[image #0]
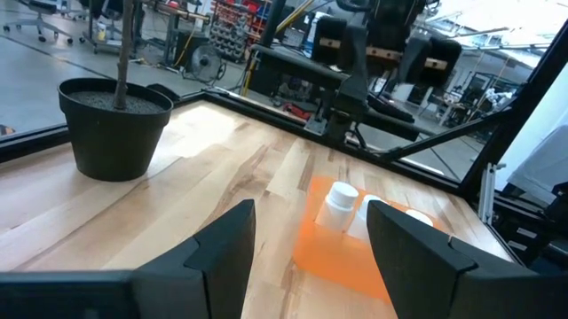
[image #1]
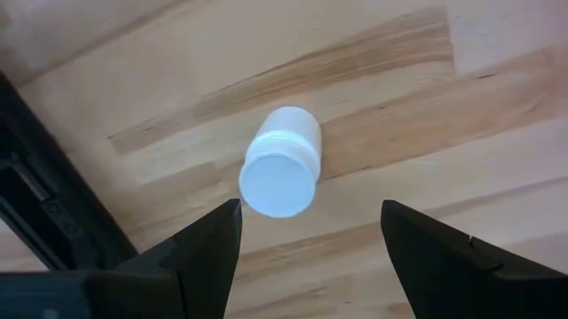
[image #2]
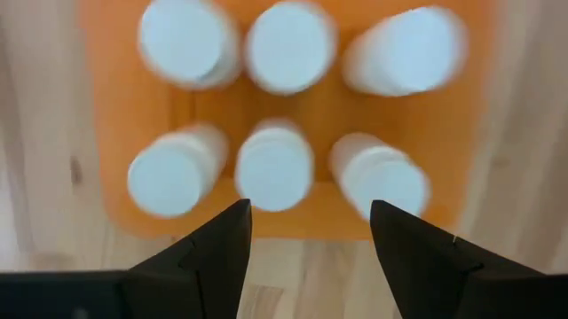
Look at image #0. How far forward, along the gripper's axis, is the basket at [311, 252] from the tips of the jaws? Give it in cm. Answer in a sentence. The basket at [311, 252] is 15.8 centimeters ahead.
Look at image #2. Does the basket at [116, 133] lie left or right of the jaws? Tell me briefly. Left for the basket at [116, 133].
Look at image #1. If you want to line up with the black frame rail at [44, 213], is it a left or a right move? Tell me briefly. Should be left.
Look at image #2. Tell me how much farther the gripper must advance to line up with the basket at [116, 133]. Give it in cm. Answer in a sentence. The basket at [116, 133] is 11.4 centimeters ahead.
